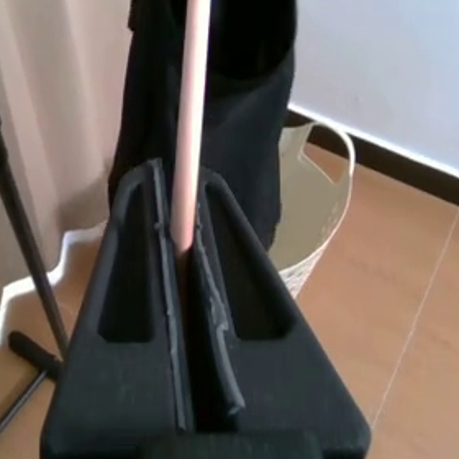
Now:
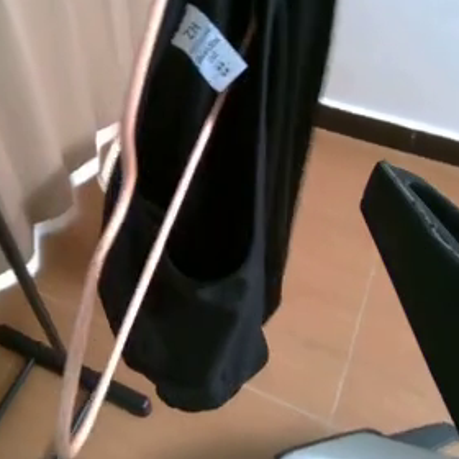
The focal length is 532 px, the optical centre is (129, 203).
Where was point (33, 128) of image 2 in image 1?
[76, 137]
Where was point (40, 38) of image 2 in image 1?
[95, 47]
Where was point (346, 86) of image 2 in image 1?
[407, 130]
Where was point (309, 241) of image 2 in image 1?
[346, 289]
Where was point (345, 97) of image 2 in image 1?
[404, 142]
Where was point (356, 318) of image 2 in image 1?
[387, 379]
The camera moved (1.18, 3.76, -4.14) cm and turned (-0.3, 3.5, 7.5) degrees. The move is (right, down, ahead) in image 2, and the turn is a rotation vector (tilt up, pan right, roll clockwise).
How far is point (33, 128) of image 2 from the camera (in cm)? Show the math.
Same point in image 1: (76, 137)
Lens distortion: small
Without the rotation = (76, 137) rotated by (0.3, -3.5, -7.5) degrees = (35, 143)
Shift in y = 143 − 128 = 15 px
Pixels from centre = 143 − 203 = -60 px
Depth = (focal length × move down − pixels from centre × move ahead) ÷ shift = (532 × 3.76 − (-60) × (-4.14)) ÷ 15 = (2000.32 − 248.4) ÷ 15 = 1751.92 ÷ 15 = 116.8 cm
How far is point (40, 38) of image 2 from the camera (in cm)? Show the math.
Same point in image 1: (95, 47)
Lens distortion: small
Without the rotation = (95, 47) rotated by (0.3, -3.5, -7.5) degrees = (42, 51)
Shift in y = 51 − 38 = 13 px
Pixels from centre = 51 − 203 = -152 px
Depth = (focal length × move down − pixels from centre × move ahead) ÷ shift = (532 × 3.76 − (-152) × (-4.14)) ÷ 13 = (2000.32 − 629.28) ÷ 13 = 1371.04 ÷ 13 = 105.5 cm
